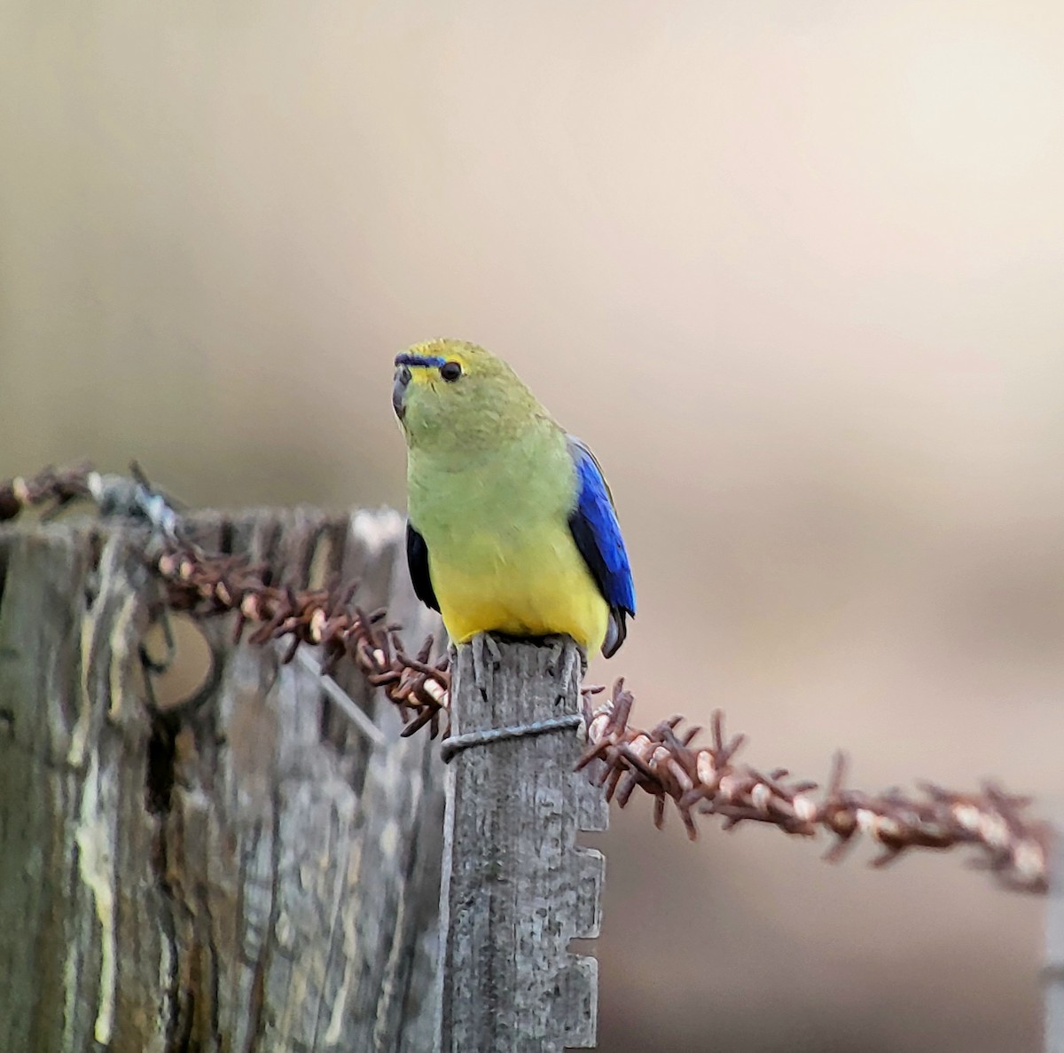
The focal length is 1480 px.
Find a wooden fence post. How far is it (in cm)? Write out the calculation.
Location: (517, 862)
Endpoints: (517, 642), (517, 1051)
Size in pixels = 1051 − 642 = 409 px
Real size ≈ 12.6 cm
Distance from the camera = focal length × real size / size in pixels = 1480 × 12.6 / 409 = 45.6 cm
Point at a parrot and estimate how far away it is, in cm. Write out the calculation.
Location: (504, 506)
Endpoints: (417, 344), (585, 655)
Size in pixels = √((585 − 417)² + (655 − 344)²) = 353 px
Real size ≈ 13.4 cm
Distance from the camera = focal length × real size / size in pixels = 1480 × 13.4 / 353 = 56.2 cm
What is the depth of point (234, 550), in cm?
60.7
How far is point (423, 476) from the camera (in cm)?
56.7
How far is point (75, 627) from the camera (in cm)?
58.4
